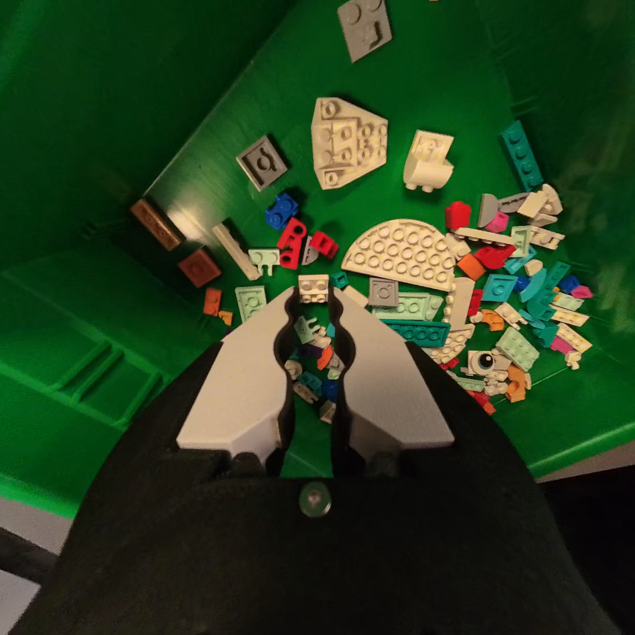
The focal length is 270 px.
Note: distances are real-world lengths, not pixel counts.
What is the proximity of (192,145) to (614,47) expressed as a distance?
0.15 m

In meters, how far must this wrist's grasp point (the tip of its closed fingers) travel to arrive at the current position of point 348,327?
0.05

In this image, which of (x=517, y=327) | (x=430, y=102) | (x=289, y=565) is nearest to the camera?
(x=289, y=565)

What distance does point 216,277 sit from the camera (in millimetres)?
148

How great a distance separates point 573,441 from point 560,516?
0.25m

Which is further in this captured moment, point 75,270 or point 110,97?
point 75,270

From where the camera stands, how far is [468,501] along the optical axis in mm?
53

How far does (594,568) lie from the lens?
26.8 centimetres

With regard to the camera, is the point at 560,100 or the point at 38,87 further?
the point at 560,100

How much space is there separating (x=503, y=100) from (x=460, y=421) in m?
0.14

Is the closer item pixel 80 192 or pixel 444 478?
pixel 444 478

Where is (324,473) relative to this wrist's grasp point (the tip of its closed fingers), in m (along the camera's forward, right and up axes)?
(0.016, 0.004, -0.114)

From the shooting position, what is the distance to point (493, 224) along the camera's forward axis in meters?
0.14

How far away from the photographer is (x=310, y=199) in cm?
13.0

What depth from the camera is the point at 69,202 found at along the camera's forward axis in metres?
0.09

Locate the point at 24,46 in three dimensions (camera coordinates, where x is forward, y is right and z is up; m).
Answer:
(0.049, -0.054, 0.050)

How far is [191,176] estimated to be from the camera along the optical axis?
0.401ft

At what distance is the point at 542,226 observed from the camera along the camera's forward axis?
0.15 m

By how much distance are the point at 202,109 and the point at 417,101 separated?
3.51 inches

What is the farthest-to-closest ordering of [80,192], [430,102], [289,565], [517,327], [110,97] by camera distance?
[517,327] > [430,102] > [80,192] > [110,97] > [289,565]

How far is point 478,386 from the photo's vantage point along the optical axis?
0.20 metres

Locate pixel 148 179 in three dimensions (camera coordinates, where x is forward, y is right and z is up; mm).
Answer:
(119, -75, 62)

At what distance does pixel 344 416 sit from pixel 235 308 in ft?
0.34

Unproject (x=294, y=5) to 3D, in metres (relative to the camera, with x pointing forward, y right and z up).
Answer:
(0.097, -0.009, 0.114)

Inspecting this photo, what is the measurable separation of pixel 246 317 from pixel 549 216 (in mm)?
168

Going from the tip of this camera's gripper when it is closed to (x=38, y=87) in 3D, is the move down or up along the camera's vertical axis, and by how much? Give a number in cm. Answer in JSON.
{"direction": "up", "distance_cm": 3.4}

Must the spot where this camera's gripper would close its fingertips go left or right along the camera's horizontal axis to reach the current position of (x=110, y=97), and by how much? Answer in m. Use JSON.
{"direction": "left", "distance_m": 0.056}
